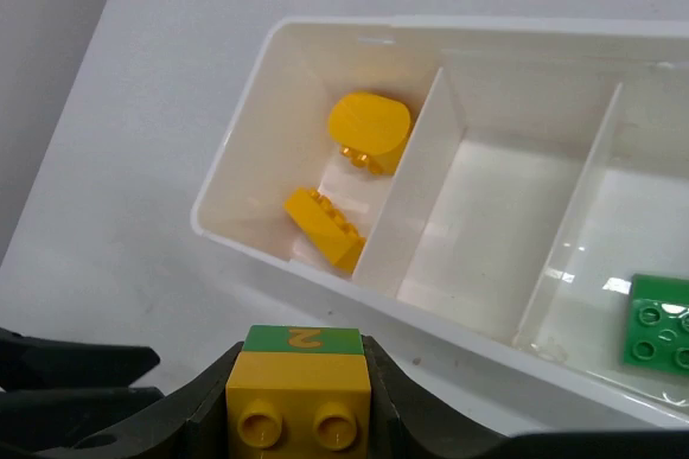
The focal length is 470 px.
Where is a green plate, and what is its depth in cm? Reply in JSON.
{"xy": [664, 326], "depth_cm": 21.1}
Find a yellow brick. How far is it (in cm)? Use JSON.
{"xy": [298, 445], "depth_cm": 10.1}
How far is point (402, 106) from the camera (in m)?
0.293
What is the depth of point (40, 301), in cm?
50.7
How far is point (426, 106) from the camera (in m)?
0.246
